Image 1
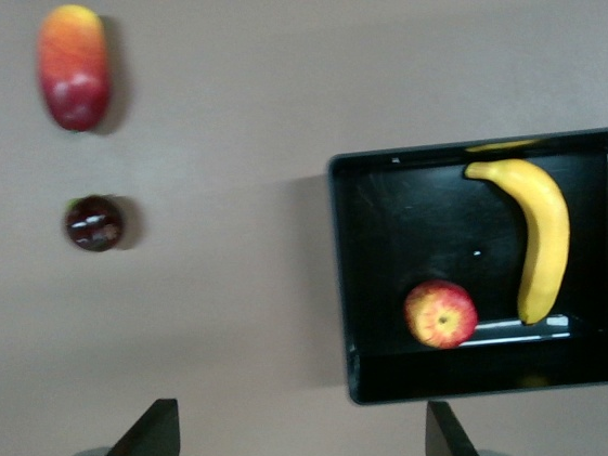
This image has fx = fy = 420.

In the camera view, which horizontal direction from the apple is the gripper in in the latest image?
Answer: left
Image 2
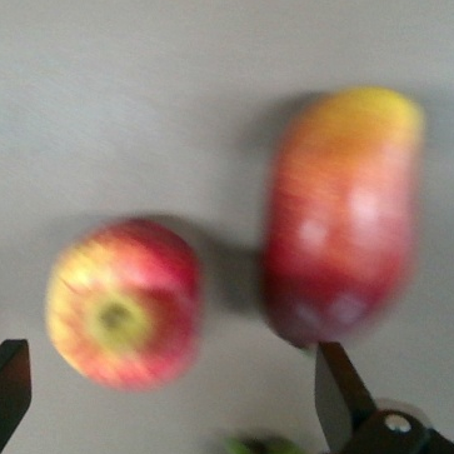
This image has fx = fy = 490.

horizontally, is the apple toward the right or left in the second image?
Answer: left
